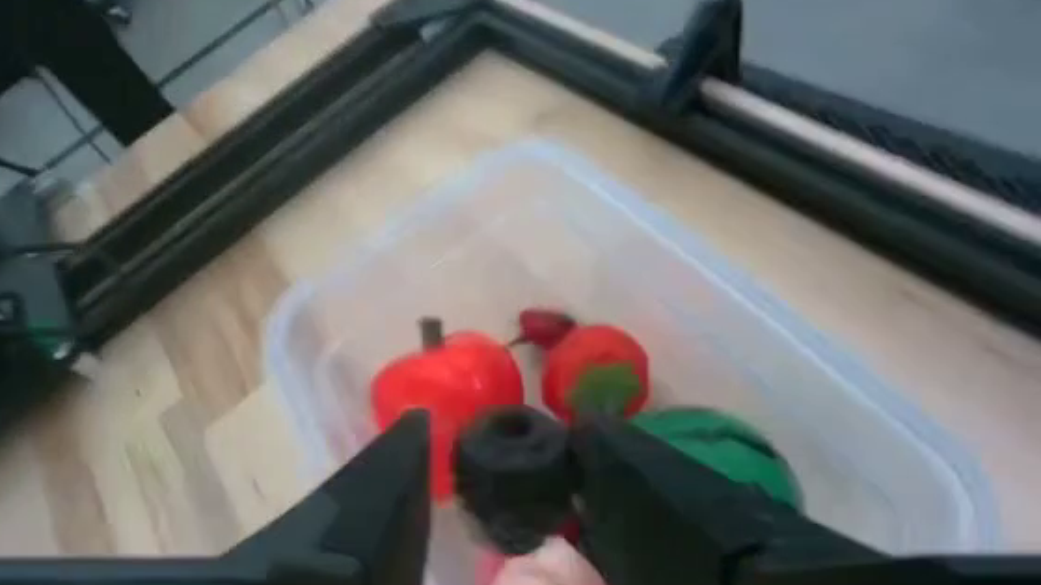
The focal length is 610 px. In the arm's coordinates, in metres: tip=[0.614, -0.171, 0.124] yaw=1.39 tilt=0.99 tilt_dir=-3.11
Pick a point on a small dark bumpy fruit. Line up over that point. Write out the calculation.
Small dark bumpy fruit: at (513, 461)
Where the gripper would land: (508, 432)
Error right in the image ≈ 0.001 m
Error up in the image ≈ -0.006 m
Image right, in the arm's axes = (cos(yaw), sin(yaw)) = (cos(1.39), sin(1.39)) = (0.180, 0.984)
Image up, in the arm's axes = (-sin(yaw), cos(yaw)) = (-0.984, 0.180)
Move = error right × image right + error up × image up = 0.001 × (0.180, 0.984) + (-0.006) × (-0.984, 0.180) = (0.006, 0.000) m
Goal = tip + move = (0.614, -0.171) + (0.006, 0.000) = (0.620, -0.171) m
Length of the move = √(0.006² + 0.000²) = 0.006 m
Lined up before the move (within 0.02 m)? 0.006 < 0.02, so yes
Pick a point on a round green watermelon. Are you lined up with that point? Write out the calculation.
Round green watermelon: at (703, 433)
Where the gripper would land: (508, 432)
Error right in the image ≈ 0.040 m
Error up in the image ≈ 0.022 m
Image right, in the arm's axes = (cos(yaw), sin(yaw)) = (cos(1.39), sin(1.39)) = (0.180, 0.984)
Image up, in the arm's axes = (-sin(yaw), cos(yaw)) = (-0.984, 0.180)
Move = error right × image right + error up × image up = 0.040 × (0.180, 0.984) + 0.022 × (-0.984, 0.180) = (-0.014, 0.043) m
Goal = tip + move = (0.614, -0.171) + (-0.014, 0.043) = (0.600, -0.128) m
Length of the move = √((-0.014)² + 0.043²) = 0.045 m
Lined up (within 0.02 m)? 0.045 ≥ 0.02, so no
